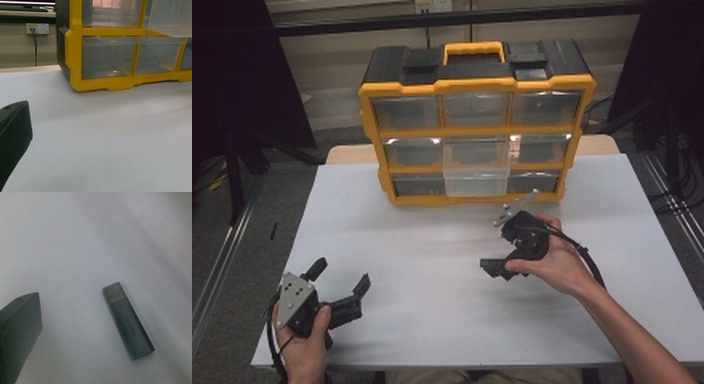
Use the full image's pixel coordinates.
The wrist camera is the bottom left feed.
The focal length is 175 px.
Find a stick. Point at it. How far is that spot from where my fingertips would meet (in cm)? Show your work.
Where the fingertips would meet: at (116, 297), depth: about 11.2 cm
Stick: at (128, 320), depth: about 13.7 cm
Ahead = object depth - fingertip depth = 13.7 - 11.2 = 2.5 cm
Right of the fingertips: about 1.1 cm
Down from the fingertips: about 1.9 cm
Total distance = sqrt(ahead^2 + right^2 + down^2) = sqrt(2.5^2 + 1.1^2 + 1.9^2) = 3.3 cm
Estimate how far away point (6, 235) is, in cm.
18.2
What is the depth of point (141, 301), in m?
0.147
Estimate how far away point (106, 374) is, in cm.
13.2
